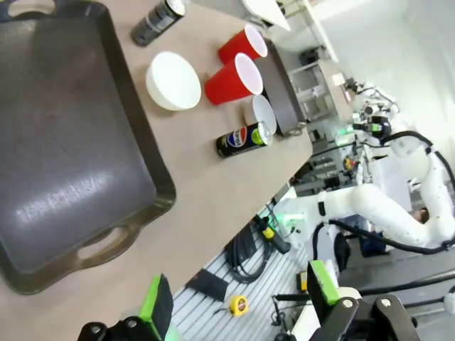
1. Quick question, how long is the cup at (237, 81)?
0.13 m.
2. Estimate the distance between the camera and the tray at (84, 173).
0.31 m.
